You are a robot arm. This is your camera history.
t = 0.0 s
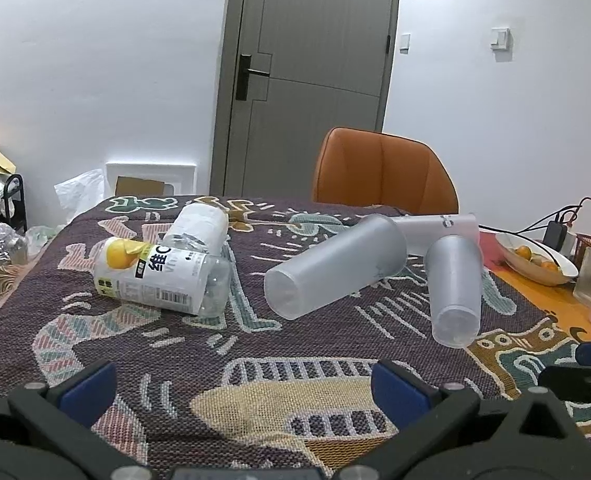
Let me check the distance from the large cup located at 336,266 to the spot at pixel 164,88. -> Approx. 1.613 metres
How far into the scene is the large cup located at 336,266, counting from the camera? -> Approx. 0.418 metres
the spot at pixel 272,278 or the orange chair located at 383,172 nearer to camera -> The spot at pixel 272,278
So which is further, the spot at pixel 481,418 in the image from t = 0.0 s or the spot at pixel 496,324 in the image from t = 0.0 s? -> The spot at pixel 496,324 in the image from t = 0.0 s
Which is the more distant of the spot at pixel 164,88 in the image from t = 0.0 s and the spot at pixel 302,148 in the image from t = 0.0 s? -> The spot at pixel 302,148 in the image from t = 0.0 s
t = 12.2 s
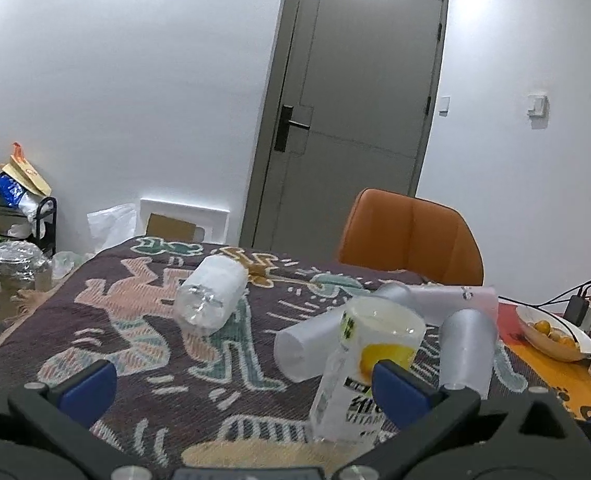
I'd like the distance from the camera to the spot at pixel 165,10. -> Approx. 1.599 metres
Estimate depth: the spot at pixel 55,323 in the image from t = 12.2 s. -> Approx. 0.355 metres
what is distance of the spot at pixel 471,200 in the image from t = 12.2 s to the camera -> Approx. 1.546 metres
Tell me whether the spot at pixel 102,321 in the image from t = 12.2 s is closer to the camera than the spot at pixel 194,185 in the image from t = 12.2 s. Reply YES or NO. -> YES
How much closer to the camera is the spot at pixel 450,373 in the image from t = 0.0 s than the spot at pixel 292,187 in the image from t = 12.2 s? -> 1.612 metres
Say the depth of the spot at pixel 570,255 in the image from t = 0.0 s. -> Approx. 0.758 metres
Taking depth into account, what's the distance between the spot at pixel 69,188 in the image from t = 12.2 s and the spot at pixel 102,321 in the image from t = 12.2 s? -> Approx. 1.698 metres
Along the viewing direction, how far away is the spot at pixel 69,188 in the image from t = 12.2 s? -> Approx. 1.751 metres
